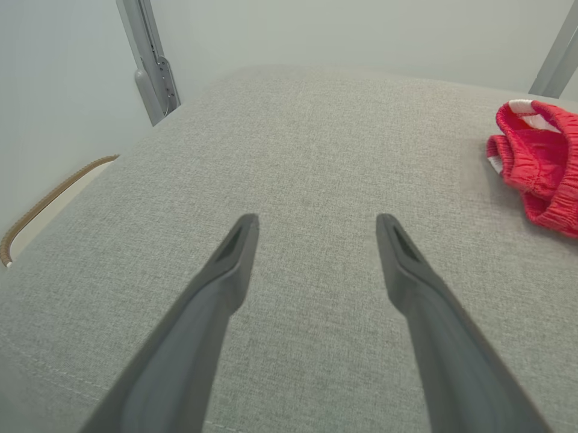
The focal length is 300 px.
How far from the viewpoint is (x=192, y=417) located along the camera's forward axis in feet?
0.208

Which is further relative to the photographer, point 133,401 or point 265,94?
point 265,94

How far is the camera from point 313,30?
0.683 meters

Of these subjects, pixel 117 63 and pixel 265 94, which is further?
pixel 117 63

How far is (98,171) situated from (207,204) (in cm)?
52.2

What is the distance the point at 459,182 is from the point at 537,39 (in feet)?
2.012

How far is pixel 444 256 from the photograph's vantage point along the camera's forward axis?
196mm

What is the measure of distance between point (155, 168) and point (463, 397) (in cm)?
28.6

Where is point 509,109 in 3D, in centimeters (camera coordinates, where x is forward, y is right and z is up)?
(22.7, 18.4, 9.0)

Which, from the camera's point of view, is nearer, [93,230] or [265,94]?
[93,230]

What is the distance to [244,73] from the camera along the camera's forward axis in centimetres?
44.9

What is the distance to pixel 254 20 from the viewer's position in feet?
2.320

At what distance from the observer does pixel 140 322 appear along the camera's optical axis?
18.6 centimetres

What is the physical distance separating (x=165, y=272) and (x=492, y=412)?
19.5 centimetres

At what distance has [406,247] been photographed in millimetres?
86

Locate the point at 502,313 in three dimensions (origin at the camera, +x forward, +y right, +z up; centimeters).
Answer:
(17.1, 13.1, -6.0)

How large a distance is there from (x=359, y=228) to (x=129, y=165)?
0.230m

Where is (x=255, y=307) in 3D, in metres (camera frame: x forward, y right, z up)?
(0.186, -0.020, -0.057)

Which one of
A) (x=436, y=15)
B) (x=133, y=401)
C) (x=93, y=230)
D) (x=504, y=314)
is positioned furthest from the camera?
(x=436, y=15)

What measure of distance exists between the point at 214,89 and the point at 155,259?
29.2cm

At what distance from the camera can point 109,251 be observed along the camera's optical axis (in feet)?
0.716

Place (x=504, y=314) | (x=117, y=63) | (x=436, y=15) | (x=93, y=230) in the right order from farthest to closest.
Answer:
(x=117, y=63) → (x=436, y=15) → (x=93, y=230) → (x=504, y=314)

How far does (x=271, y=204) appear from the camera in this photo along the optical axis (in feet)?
0.768
